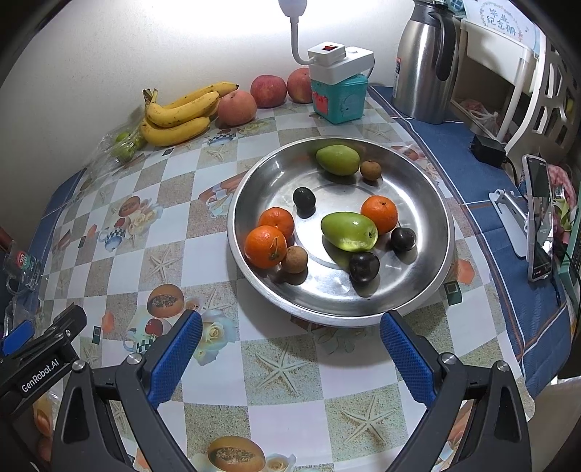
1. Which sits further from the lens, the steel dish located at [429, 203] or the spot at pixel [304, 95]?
the spot at pixel [304, 95]
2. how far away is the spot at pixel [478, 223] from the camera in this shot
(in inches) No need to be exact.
~9 inches
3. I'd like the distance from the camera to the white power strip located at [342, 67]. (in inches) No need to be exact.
~9 inches
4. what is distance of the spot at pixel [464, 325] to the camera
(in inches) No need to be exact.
~7 inches
